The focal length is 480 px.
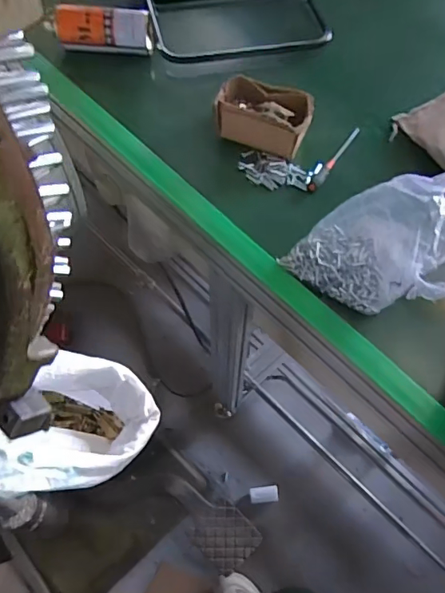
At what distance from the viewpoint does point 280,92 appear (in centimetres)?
85.1

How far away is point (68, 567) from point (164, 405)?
493 millimetres

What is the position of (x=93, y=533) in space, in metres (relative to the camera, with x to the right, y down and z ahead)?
(-0.320, 0.591, 1.127)

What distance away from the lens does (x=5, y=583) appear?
1208mm

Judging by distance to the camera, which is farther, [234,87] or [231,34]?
[231,34]

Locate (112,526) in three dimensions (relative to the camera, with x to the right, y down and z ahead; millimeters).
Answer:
(-280, 585, 1151)

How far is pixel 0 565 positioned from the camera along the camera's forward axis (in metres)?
1.19

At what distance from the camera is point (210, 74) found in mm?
967

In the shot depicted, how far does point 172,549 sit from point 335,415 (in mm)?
593

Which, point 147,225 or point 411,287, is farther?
point 147,225

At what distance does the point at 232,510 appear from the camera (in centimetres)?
114.0

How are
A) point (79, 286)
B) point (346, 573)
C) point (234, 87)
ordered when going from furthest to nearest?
point (79, 286), point (346, 573), point (234, 87)

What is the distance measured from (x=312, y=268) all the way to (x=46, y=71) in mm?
592

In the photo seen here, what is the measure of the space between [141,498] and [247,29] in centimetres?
108.2

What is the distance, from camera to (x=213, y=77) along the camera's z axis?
0.96m

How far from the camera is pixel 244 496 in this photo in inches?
51.78

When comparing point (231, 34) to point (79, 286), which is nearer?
point (231, 34)

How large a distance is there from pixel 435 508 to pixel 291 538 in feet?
1.38

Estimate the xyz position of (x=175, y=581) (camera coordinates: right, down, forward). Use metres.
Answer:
(-0.129, 0.772, 1.196)

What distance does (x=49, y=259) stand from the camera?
0.763 feet

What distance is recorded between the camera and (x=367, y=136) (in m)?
0.91

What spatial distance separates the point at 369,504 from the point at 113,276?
1.02m

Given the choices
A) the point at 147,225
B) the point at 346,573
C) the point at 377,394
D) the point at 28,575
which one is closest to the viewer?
the point at 377,394
